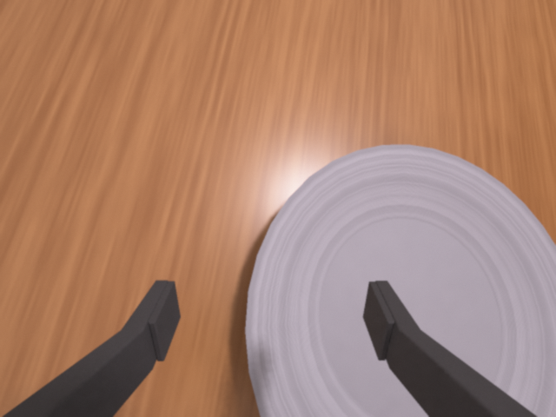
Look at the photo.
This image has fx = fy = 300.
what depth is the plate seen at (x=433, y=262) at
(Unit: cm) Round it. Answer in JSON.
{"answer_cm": 23}
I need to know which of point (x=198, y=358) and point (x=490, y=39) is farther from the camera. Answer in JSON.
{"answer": "point (x=490, y=39)"}
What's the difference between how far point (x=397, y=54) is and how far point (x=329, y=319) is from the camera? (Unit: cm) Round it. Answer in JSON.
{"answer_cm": 8}
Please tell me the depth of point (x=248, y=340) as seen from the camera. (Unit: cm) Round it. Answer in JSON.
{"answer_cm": 17}
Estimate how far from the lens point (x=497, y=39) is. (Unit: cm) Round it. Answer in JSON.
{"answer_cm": 32}
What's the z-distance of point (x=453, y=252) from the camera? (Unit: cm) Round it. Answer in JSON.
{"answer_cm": 23}
